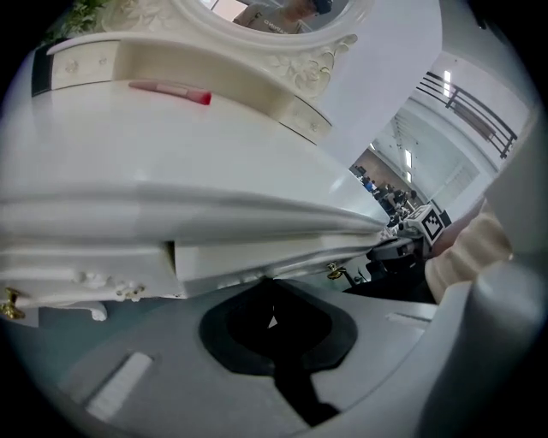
<question>Is point (348, 138) more distant from the camera than 12 in?
a) No b) Yes</question>
<answer>b</answer>
<question>dist point (337, 156) to point (348, 138)?
a) 8 in b) 3 in c) 5 in d) 12 in</question>
<answer>c</answer>
<question>Estimate how far from the lens point (270, 258) is.
a) 2 in b) 4 in c) 7 in</question>
<answer>b</answer>
<question>What's the depth of point (255, 109) in this frame?
a) 16 in b) 10 in c) 4 in d) 6 in</question>
<answer>b</answer>
<question>How far does the camera sit from point (337, 156)?
a) 6 in b) 55 in c) 26 in d) 13 in</question>
<answer>c</answer>
<question>Which of point (254, 264) or point (334, 151) is the shorter distance from the camera?
a) point (334, 151) b) point (254, 264)</question>
<answer>b</answer>
<question>Give the depth of point (356, 127) relative to the camera.
a) 21 in b) 6 in c) 3 in d) 11 in</question>
<answer>a</answer>
<question>What's the length of the vector from point (334, 151) to point (254, 264)?
a) 29 in b) 52 in c) 92 in</question>
<answer>a</answer>
